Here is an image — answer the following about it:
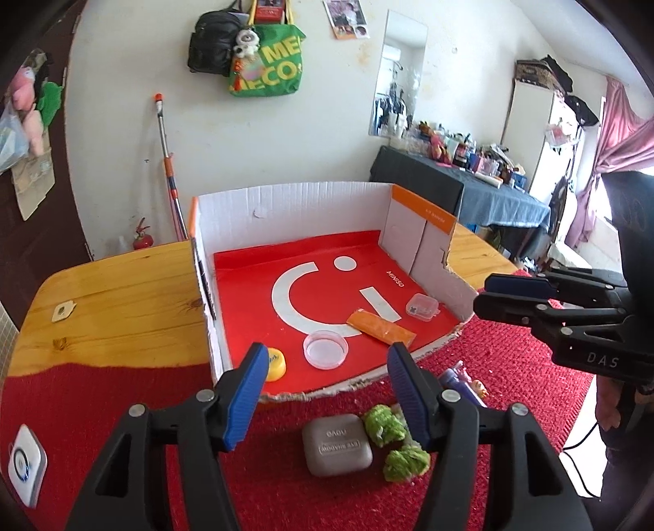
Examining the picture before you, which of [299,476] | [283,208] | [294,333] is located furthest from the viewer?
[283,208]

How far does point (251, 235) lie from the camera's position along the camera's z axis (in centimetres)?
31.3

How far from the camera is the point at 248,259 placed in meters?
0.325

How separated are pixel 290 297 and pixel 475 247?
43.8 centimetres

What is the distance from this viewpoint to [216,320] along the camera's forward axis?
257 mm

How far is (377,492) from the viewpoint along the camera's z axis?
0.140 metres

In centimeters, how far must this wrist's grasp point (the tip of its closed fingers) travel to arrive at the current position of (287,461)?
11.0

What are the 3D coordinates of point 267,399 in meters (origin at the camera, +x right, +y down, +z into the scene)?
(-0.041, 0.079, 0.155)

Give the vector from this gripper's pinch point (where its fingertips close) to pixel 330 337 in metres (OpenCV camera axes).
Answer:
(0.003, 0.019, 0.115)

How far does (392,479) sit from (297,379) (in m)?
0.118

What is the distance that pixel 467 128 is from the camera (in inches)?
55.19

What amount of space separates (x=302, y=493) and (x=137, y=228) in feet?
4.925

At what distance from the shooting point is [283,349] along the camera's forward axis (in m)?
0.236

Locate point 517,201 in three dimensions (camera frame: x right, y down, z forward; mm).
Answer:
(1067, -460, 1056)

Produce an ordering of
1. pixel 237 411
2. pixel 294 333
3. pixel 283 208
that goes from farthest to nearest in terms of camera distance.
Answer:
1. pixel 283 208
2. pixel 294 333
3. pixel 237 411

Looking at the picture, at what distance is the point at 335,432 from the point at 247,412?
0.113 meters

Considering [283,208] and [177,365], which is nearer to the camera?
[177,365]

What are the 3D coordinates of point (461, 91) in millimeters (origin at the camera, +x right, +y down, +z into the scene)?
(952, -1363, 1197)

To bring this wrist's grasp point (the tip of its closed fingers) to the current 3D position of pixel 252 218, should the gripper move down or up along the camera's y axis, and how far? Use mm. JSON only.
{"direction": "up", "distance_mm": 117}

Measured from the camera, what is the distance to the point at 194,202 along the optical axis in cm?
23.2

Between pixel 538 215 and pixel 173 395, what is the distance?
6.599 ft

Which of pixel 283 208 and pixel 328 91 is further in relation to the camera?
pixel 328 91

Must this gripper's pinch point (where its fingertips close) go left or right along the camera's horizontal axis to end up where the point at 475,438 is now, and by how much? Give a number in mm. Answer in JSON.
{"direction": "right", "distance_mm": 41}

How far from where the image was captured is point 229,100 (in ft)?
2.925

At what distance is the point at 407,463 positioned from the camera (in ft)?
0.469

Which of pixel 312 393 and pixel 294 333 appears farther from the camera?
pixel 294 333

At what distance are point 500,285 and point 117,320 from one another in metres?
0.399
